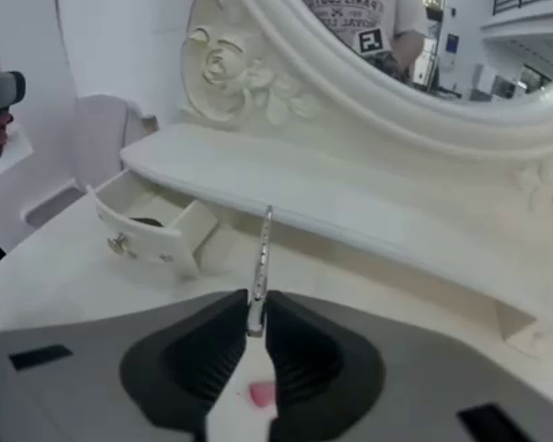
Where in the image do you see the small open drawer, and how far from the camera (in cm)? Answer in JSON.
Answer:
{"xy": [150, 235], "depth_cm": 17.0}

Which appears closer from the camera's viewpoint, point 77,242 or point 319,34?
point 319,34

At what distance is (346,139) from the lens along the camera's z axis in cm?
22.2

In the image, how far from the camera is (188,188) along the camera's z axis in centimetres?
19.2

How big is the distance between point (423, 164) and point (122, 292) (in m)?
0.369

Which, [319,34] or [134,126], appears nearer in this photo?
[319,34]

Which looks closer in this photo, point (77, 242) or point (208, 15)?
point (208, 15)

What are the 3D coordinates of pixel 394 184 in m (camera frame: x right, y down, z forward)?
(0.135, -0.038, 0.215)

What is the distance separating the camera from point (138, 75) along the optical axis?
31.9 centimetres

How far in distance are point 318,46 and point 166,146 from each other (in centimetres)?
22.7

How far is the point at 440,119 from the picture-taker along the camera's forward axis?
15.5 cm

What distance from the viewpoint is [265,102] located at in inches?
8.99

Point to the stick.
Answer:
[261, 257]

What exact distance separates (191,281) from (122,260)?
4.09 inches

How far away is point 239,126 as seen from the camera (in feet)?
0.878

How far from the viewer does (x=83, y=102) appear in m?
0.446

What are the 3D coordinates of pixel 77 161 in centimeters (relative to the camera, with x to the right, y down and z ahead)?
(-78.3, -20.9, 57.0)

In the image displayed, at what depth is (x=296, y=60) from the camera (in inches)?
6.77

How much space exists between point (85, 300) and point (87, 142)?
25.81 inches
